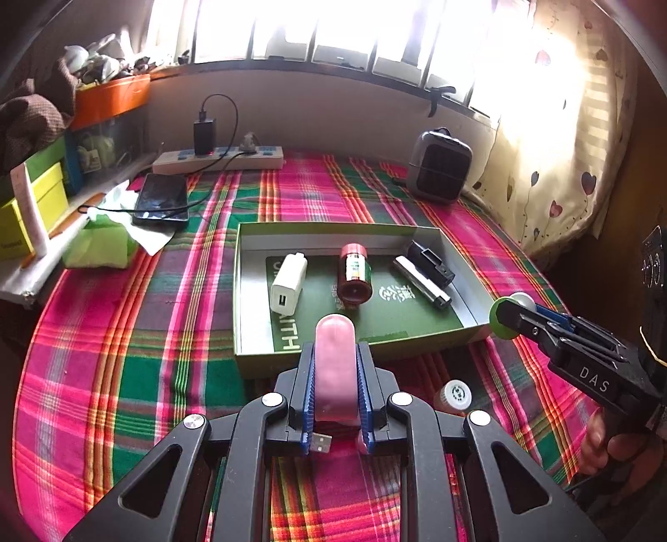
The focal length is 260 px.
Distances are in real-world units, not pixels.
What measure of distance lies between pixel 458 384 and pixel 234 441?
17.3 cm

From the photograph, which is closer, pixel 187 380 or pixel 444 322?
pixel 187 380

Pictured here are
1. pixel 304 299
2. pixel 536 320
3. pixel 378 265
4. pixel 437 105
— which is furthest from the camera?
pixel 437 105

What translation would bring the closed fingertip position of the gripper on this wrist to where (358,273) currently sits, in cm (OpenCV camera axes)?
(2.2, -4.3, 8.7)

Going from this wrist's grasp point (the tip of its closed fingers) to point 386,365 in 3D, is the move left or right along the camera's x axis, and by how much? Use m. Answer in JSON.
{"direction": "right", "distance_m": 0.043}

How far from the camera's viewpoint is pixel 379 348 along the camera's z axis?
0.171 m

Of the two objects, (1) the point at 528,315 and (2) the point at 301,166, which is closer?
(1) the point at 528,315

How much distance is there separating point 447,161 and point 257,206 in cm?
34.2

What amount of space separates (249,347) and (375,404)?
0.429 feet

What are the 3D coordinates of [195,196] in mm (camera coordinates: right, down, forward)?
(-201, -127, 324)

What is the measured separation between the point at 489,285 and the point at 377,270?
16.5cm

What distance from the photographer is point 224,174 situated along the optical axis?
39.0cm

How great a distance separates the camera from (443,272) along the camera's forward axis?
0.865 ft

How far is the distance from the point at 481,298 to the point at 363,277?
13.5 centimetres

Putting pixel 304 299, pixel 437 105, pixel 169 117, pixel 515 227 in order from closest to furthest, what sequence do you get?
pixel 304 299 < pixel 169 117 < pixel 437 105 < pixel 515 227

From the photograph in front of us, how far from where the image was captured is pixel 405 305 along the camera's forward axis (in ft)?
0.802

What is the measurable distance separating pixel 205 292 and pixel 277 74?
1.669ft

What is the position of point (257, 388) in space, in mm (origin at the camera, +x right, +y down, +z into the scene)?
(-53, 74, 164)

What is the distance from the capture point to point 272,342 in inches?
7.43

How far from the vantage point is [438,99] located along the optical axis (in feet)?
1.548

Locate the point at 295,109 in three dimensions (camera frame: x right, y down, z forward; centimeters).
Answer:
(-8.4, -39.2, 47.6)

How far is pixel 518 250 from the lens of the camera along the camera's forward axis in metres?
0.408

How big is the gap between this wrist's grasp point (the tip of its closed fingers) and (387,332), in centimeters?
9.9

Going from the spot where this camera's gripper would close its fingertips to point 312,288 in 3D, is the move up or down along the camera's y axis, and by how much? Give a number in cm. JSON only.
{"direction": "up", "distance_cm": 3.0}

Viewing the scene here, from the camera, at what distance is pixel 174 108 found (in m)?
0.409

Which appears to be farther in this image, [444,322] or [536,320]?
[444,322]

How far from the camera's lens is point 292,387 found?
8.7cm
